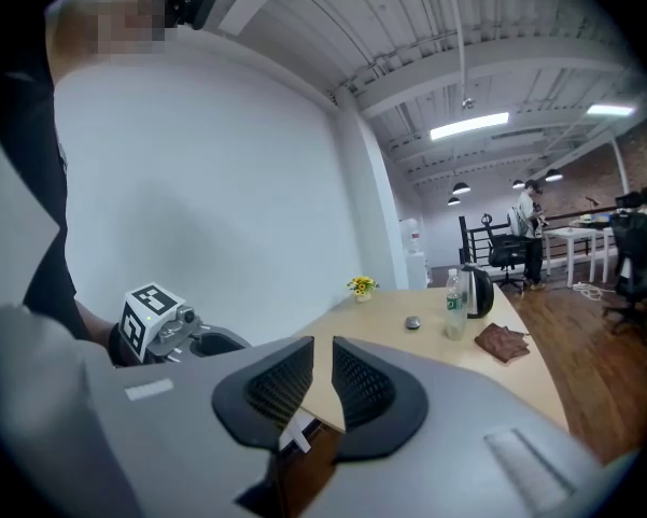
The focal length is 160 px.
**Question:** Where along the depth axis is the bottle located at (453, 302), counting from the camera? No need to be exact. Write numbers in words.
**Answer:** Five hundred nineteen millimetres.

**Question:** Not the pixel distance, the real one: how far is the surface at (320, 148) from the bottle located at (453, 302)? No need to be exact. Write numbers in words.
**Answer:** One thousand three hundred ninety-eight millimetres.

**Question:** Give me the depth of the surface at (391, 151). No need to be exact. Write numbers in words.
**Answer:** Two thousand nine hundred thirty-four millimetres.

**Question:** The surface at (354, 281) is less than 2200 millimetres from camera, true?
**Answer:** Yes.

